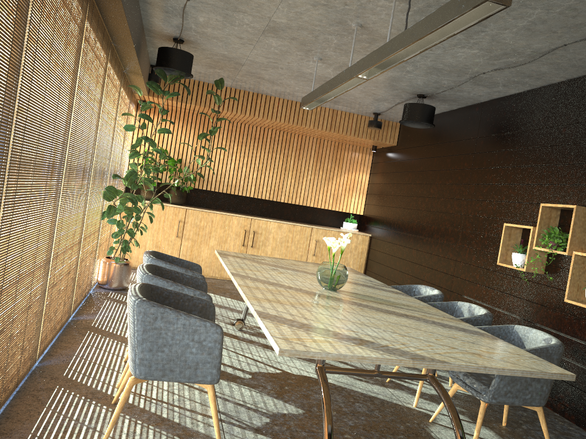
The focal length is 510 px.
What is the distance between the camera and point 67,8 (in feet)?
11.3

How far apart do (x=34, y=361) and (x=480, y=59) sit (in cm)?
515

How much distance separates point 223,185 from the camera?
34.0ft

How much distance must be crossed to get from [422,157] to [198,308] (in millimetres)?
5909

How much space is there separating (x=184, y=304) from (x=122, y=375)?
2.84 feet

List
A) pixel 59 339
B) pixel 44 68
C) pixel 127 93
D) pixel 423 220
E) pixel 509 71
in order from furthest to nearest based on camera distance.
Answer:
pixel 423 220
pixel 127 93
pixel 509 71
pixel 59 339
pixel 44 68

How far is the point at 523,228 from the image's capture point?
5.94 m

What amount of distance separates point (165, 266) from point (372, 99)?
472 centimetres

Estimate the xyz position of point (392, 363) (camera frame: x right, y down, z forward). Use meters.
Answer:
(0.53, 0.77, 2.72)

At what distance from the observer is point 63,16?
3385mm

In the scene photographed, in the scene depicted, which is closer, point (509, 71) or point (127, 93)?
point (509, 71)

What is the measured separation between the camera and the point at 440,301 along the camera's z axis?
18.5 ft

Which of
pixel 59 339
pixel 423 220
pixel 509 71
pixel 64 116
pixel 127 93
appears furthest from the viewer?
pixel 423 220

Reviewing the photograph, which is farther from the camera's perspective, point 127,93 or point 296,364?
point 127,93

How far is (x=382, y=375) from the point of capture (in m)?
3.50

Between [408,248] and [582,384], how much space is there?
406 centimetres

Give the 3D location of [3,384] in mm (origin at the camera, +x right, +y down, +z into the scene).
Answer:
(-1867, 1066, 3276)

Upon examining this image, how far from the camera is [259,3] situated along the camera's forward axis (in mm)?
4850

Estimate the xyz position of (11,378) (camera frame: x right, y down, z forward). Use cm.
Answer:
(-192, 109, 346)

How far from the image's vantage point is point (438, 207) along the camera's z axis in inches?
311

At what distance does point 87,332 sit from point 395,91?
16.9ft

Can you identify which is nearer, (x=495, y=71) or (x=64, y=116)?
(x=64, y=116)

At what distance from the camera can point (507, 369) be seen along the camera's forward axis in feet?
9.46
